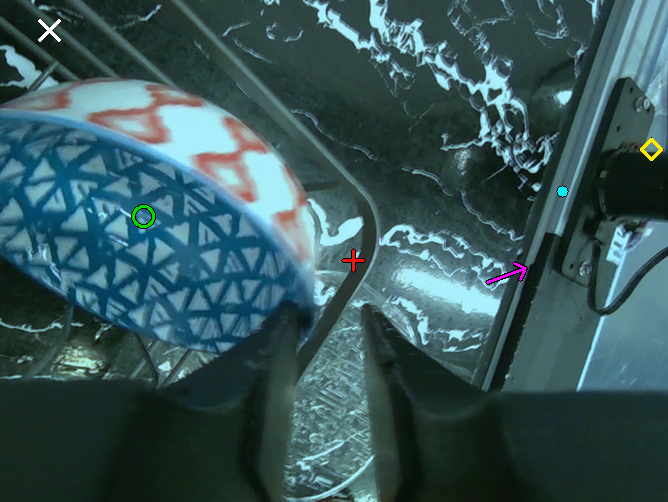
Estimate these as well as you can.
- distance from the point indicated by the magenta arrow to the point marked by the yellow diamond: 20.8 centimeters.
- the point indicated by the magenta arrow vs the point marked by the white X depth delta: 21.8 centimeters.
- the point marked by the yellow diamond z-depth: 46.8 centimeters.
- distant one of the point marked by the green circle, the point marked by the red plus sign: The point marked by the red plus sign.
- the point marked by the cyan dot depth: 41.7 centimeters.
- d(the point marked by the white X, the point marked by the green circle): 11.0 centimeters.
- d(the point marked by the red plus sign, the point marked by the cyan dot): 24.2 centimeters.
